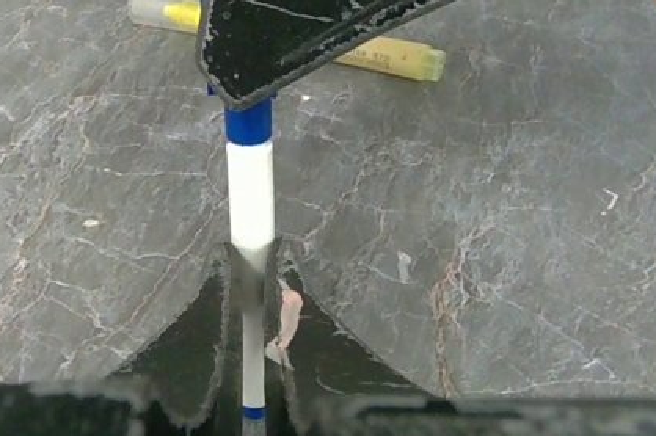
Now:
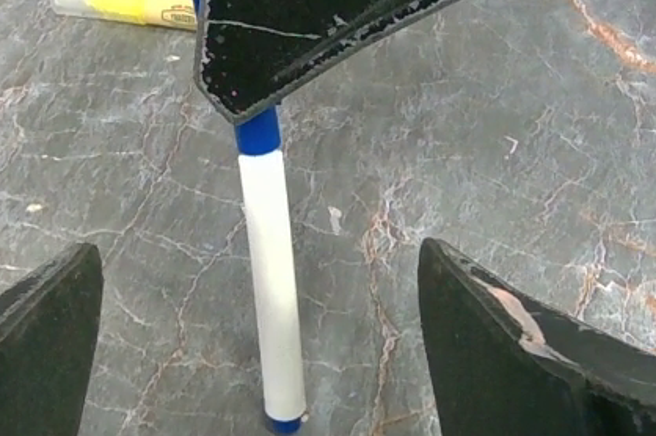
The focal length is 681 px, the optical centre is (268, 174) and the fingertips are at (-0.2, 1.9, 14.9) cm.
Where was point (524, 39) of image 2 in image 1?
[634, 80]
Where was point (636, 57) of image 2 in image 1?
out of view
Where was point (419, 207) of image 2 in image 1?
[499, 261]
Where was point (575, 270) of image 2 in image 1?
out of view
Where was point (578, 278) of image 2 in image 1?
out of view
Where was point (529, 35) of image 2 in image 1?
[640, 75]
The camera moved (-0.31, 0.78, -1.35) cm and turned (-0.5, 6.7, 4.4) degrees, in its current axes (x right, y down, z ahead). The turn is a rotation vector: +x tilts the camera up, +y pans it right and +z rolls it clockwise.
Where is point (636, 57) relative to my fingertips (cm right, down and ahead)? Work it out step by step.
In image 1: out of view, so can't triangulate
Estimated depth ≈ 22.1 cm
Right of the camera ≈ 12.1 cm
Down from the camera ≈ -3.8 cm
Offset = (right, down, depth) - fingertips = (12.1, -3.8, 22.1) - (-0.2, 1.9, 14.9) = (12.3, -5.7, 7.2) cm
Between the fingers? no
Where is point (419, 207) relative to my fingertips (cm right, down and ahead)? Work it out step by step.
In image 1: (499, 261)
Lens distortion: small
Without the rotation = (499, 261) rotated by (0.5, -6.7, -4.4) degrees = (419, 238)
Shift in y = 238 - 207 = 31 px
Pixels from centre = 238 - 174 = 64 px
Depth = (focal length · move down - pixels from centre · move ahead) / shift = (681 · 0.78 - 64 · (-1.35)) / 31 = (531.18 - (-86.4)) / 31 = 617.58 / 31 = 19.9 cm
Right of the camera = (x - centre x) · depth / focal length = (419 - 268) · 19.9 / 681 = 4.4 cm
Down from the camera = (y - centre y) · depth / focal length = (207 - 174) · 19.9 / 681 = 1.0 cm
Offset = (right, down, depth) - fingertips = (4.4, 1.0, 19.9) - (-0.2, 1.9, 14.9) = (4.6, -0.9, 5.0) cm
Between the fingers? no
